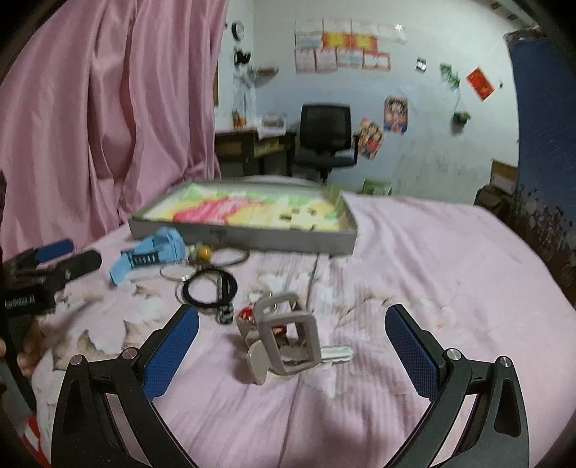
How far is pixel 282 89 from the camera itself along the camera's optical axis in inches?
71.59

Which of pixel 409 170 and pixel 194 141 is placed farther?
pixel 409 170

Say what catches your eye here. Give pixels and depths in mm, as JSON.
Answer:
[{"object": "grey clip", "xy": [288, 335], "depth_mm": 172}]

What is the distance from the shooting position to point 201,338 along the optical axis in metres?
0.150

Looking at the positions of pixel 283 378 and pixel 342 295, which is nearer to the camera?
pixel 283 378

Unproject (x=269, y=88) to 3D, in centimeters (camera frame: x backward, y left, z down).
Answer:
(-183.2, 20.9, -155.7)

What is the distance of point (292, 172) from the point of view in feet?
7.147

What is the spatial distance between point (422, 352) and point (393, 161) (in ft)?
7.476

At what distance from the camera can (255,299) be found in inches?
8.13

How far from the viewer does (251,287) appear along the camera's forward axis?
0.717 ft

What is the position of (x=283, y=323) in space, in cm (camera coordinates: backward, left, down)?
(-12.6, 0.4, 4.8)

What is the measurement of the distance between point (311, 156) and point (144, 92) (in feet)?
4.448

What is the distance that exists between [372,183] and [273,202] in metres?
1.684

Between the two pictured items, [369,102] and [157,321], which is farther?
[369,102]

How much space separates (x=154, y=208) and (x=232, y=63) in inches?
68.00

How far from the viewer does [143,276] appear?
19.4 centimetres

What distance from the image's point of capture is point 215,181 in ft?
1.631

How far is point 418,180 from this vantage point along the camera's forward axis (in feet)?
6.390
